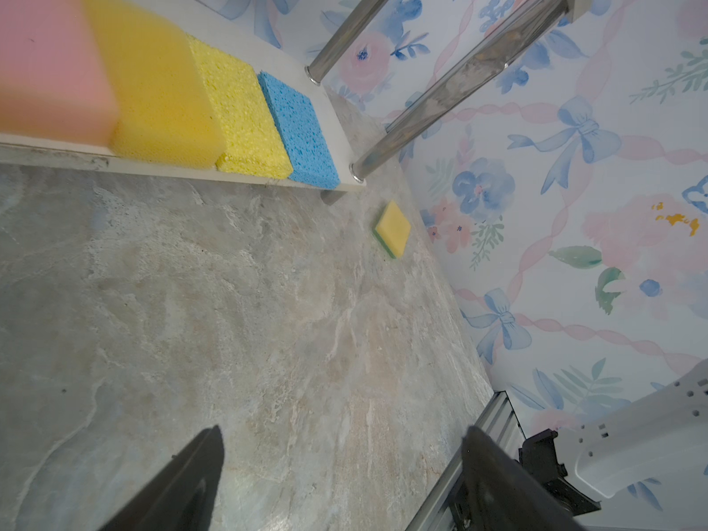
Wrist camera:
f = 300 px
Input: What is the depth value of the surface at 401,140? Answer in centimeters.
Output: 39.7 cm
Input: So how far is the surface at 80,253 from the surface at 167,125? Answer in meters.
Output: 0.108 m
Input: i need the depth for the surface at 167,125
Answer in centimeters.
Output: 19.4 cm
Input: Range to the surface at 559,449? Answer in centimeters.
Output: 38.0 cm
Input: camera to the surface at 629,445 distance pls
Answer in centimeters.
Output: 32.8 cm
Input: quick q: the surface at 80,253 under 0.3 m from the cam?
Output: yes
